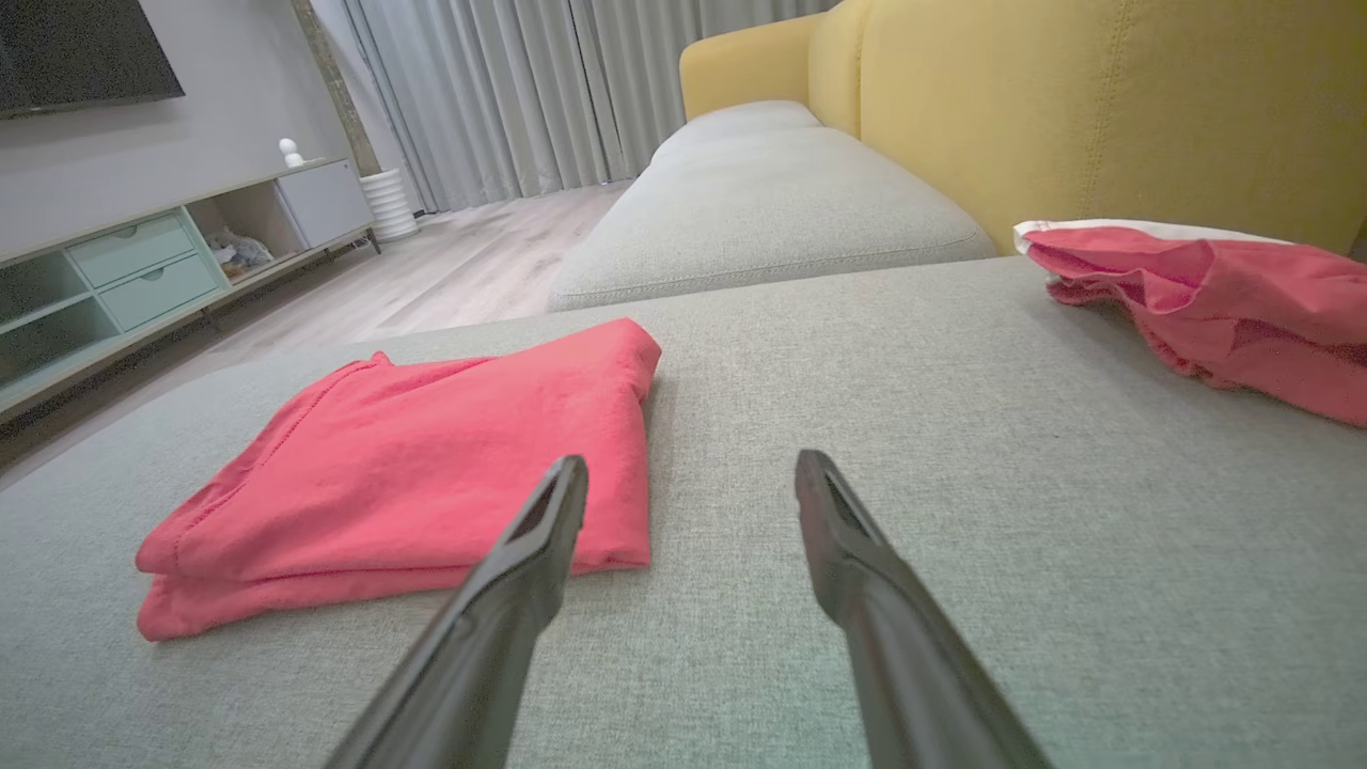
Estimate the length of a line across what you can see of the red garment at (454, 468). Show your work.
True size ≈ 20.6 cm
Edges: (173, 511), (646, 439)
Apparent size = sqrt((646 - 173)^2 + (511 - 439)^2) = 478 px
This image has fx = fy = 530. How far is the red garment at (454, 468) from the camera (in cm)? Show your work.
Depth = focal length * true size / apparent size = 530 * 20.6 / 478 = 22.8 cm
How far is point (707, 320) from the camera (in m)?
0.37
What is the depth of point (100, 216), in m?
1.84
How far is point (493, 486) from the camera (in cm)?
21.0
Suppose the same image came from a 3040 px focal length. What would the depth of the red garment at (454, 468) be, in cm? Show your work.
Depth = focal length * true size / apparent size = 3040 * 20.6 / 478 = 131.0 cm
